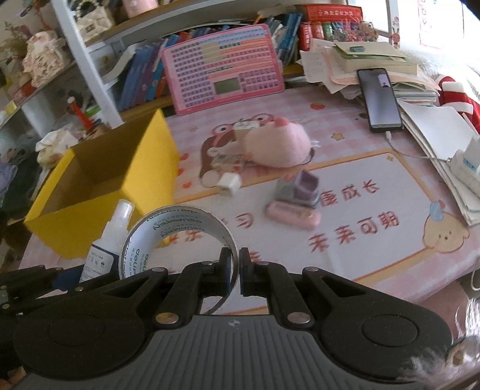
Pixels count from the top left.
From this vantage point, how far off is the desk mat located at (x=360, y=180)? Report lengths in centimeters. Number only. 30.6
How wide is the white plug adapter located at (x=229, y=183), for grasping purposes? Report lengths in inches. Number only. 1.3
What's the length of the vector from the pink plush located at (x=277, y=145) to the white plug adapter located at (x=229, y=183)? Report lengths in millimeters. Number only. 89
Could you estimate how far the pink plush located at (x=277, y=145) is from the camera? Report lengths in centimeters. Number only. 31.3
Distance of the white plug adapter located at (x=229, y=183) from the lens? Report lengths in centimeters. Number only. 33.0
